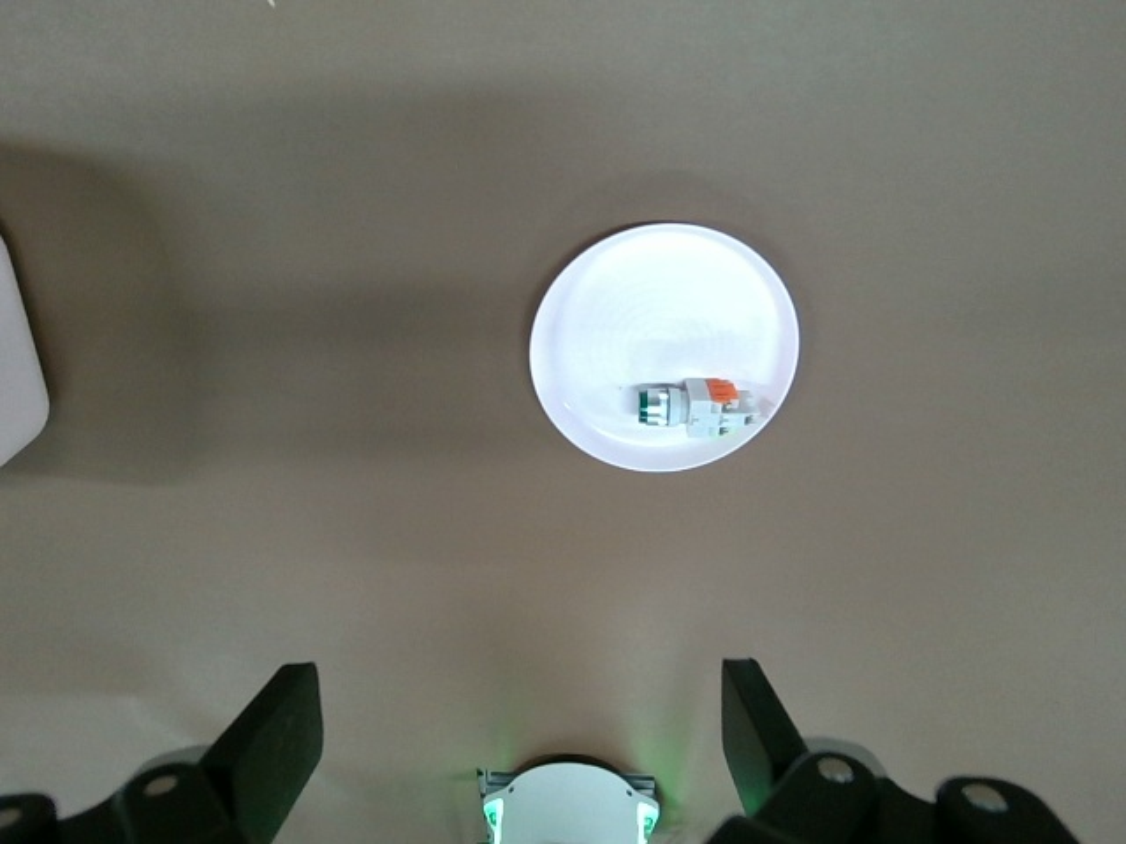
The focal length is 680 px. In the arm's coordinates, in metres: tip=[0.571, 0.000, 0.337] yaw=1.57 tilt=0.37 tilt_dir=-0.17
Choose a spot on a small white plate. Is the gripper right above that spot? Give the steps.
Small white plate: at (665, 303)
Where the gripper would land: (576, 282)
Error right in the image ≈ 0.061 m
Error up in the image ≈ -0.017 m
Image right, in the arm's axes = (cos(yaw), sin(yaw)) = (cos(1.57), sin(1.57)) = (0.001, 1.000)
Image up, in the arm's axes = (-sin(yaw), cos(yaw)) = (-1.000, 0.001)
Move = error right · image right + error up · image up = 0.061 · (0.001, 1.000) + (-0.017) · (-1.000, 0.001) = (0.017, 0.061) m
Goal = tip + move = (0.571, 0.000) + (0.017, 0.061) = (0.588, 0.061) m
Length of the move = √(0.017² + 0.061²) = 0.063 m
Lined up (within 0.02 m)? 0.063 ≥ 0.02, so no
